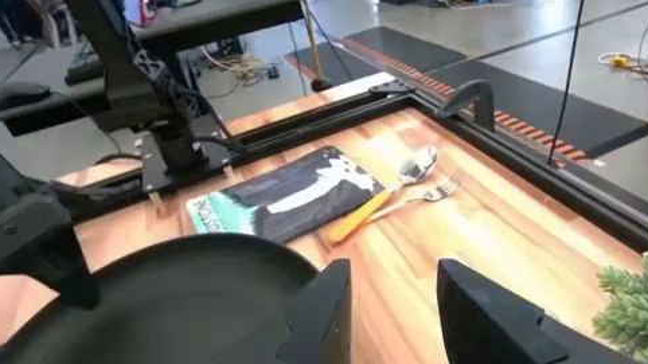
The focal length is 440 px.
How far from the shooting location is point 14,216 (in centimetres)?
27.4

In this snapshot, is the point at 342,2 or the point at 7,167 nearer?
the point at 7,167

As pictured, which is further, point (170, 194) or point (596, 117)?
point (596, 117)

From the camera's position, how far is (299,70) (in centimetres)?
333.4

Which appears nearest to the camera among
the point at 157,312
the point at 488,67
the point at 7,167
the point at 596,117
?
the point at 7,167

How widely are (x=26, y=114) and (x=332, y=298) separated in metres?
1.044

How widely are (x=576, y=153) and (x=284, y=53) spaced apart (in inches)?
98.61

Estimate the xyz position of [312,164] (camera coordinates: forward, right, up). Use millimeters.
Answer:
(597, -14, 23)

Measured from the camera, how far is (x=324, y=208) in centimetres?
51.0

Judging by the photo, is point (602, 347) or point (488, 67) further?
point (488, 67)

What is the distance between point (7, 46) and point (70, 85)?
527.3 cm

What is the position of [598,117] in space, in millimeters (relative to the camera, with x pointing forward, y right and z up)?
(2038, 1351, 318)

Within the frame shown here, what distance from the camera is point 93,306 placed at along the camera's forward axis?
14.82 inches

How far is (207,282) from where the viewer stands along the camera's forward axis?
39.6cm

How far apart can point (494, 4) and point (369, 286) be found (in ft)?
13.673

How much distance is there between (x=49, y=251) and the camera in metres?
0.332

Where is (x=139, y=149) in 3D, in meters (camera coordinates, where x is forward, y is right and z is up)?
(0.725, -0.294, 0.051)

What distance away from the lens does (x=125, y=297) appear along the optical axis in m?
0.389

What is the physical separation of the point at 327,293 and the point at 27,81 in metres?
1.198

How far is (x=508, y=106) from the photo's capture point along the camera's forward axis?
7.562ft

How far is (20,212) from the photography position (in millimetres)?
276

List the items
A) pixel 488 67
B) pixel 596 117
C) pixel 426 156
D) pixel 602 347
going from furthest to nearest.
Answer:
pixel 488 67 > pixel 596 117 > pixel 426 156 > pixel 602 347

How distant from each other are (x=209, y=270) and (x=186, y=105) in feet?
0.964
